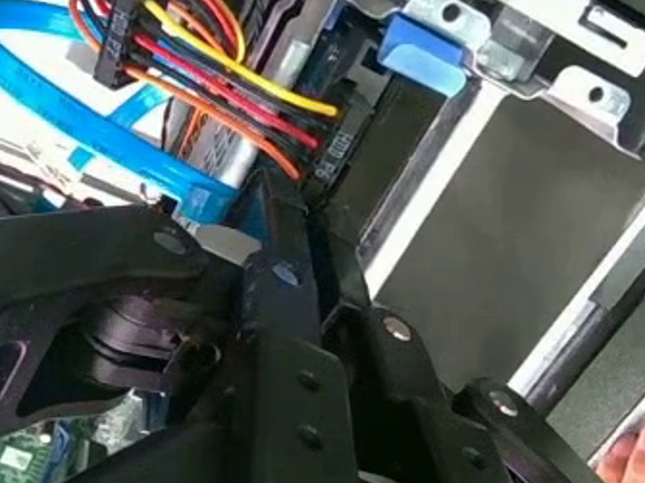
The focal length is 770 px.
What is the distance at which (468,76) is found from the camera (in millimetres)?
162

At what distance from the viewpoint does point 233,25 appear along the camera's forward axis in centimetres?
20.2

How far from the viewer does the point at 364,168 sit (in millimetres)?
167

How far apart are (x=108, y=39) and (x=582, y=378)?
0.126 meters

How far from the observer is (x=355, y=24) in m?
0.158

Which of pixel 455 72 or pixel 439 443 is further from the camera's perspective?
pixel 455 72

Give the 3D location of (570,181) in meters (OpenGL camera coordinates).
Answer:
(0.067, 0.016, -0.216)

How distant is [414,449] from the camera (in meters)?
0.096

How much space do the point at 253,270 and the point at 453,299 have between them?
0.154m

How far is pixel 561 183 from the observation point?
0.728 ft

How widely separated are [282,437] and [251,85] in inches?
3.63

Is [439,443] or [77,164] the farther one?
[77,164]

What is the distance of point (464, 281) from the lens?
257 millimetres

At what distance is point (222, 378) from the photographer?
3.84 inches

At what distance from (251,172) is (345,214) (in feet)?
0.075

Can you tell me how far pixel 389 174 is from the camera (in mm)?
169

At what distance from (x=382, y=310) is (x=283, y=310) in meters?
0.025

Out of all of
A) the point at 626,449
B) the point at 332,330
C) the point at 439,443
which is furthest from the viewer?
the point at 626,449

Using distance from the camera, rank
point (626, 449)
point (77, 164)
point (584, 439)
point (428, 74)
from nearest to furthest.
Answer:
1. point (428, 74)
2. point (584, 439)
3. point (77, 164)
4. point (626, 449)

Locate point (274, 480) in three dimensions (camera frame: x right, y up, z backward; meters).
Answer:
(-0.005, -0.023, -0.073)

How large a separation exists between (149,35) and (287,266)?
0.208ft

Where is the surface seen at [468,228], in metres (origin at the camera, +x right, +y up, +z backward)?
(0.050, 0.004, -0.270)

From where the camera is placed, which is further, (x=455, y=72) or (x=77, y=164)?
(x=77, y=164)
